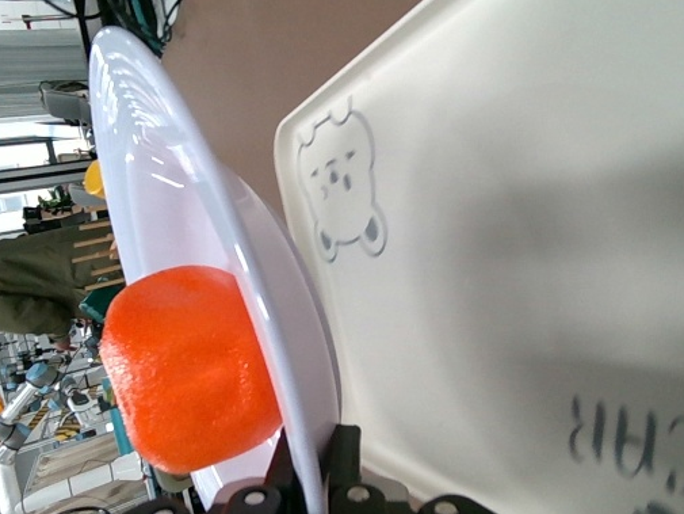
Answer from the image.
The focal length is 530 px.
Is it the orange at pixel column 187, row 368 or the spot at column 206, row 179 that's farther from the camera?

the orange at pixel column 187, row 368

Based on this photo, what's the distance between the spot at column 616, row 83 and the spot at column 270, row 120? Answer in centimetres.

32.5 centimetres

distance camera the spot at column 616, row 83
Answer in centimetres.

17.2 centimetres

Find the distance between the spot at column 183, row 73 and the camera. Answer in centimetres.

67.7 centimetres

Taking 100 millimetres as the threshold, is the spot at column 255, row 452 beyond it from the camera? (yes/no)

yes

